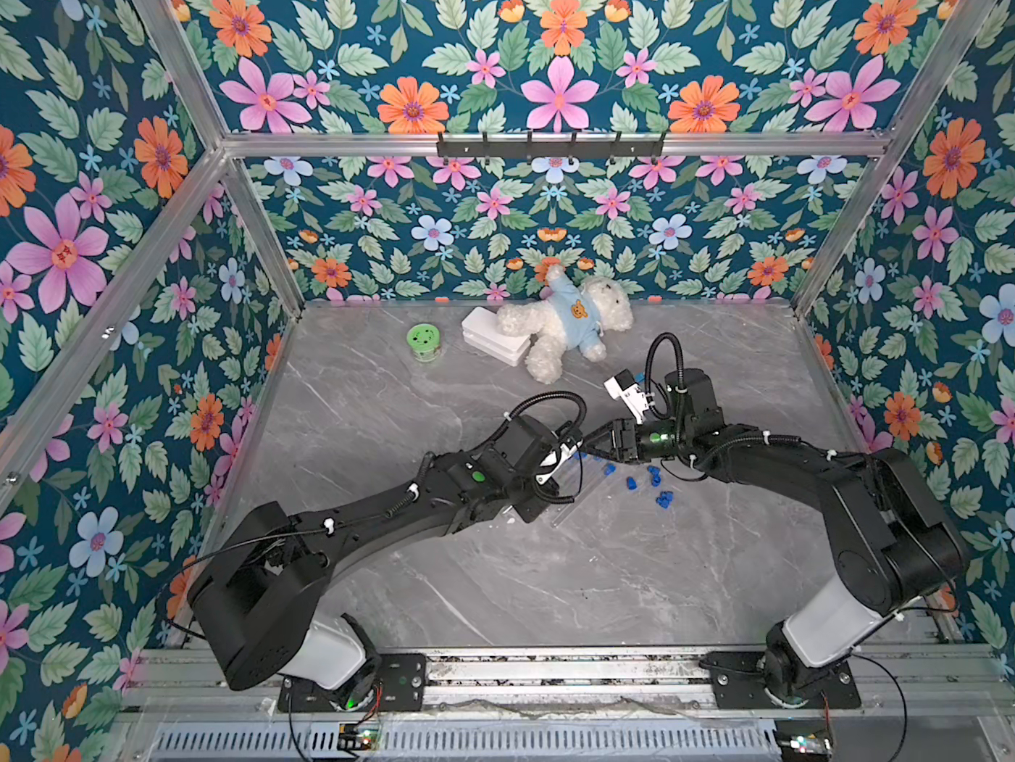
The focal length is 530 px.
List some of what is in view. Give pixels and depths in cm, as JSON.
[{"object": "green lidded small jar", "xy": [424, 338], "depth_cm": 110.5}, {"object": "aluminium base rail", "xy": [164, 681], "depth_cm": 76.9}, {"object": "white teddy bear blue hoodie", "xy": [569, 316], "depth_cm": 109.3}, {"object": "white box", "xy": [482, 330], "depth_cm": 111.7}]
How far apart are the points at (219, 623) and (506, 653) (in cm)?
46.9
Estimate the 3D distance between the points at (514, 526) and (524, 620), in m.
0.15
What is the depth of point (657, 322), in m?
1.20
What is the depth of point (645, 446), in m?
0.80
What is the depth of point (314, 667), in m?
0.62
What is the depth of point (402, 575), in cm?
85.3
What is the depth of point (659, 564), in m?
0.87
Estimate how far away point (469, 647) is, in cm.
79.2
